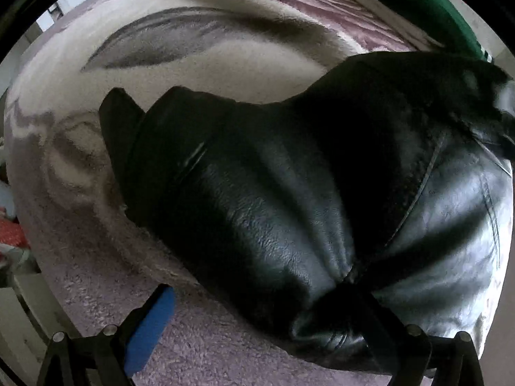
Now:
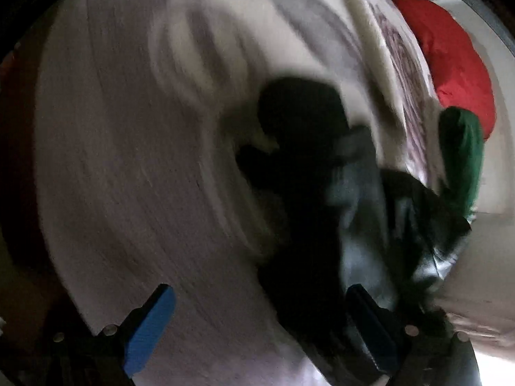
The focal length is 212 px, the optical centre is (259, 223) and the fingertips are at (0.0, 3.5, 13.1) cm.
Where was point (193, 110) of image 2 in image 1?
[88, 206]
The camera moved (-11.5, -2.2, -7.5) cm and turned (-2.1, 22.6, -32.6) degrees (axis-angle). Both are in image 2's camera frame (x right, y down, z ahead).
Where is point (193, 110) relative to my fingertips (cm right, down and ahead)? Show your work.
Same point in image 1: (88, 206)
Lens distortion: too large to triangulate
Estimated depth ≈ 15.7 cm
Right of the camera ≈ -5.7 cm
Down from the camera ≈ -9.8 cm
Offset = (right, down, depth) - fingertips = (-5.7, -9.8, 15.7) - (0.0, 3.5, 13.1) = (-5.7, -13.3, 2.6) cm
If I closed now, would that point be between the fingertips? no
